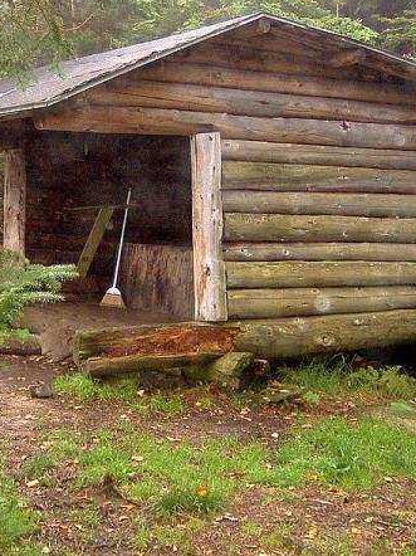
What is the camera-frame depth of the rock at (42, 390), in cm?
817.2
